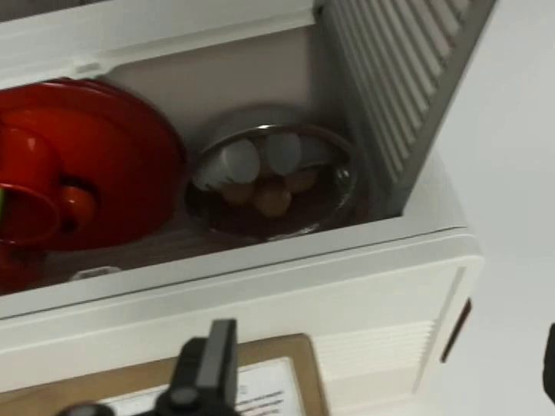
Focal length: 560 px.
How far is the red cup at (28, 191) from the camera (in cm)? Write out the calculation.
Physical size ≈ 10.7 cm
Endpoints: (13, 245), (44, 139)
Size in the image = √((44 − 13)² + (245 − 139)²) = 110 px
Distance = focal length × physical size ÷ size in the image = 560 × 10.7 ÷ 110 = 54.5 cm
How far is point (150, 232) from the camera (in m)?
0.663
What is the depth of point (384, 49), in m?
0.341
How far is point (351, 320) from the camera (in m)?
0.380
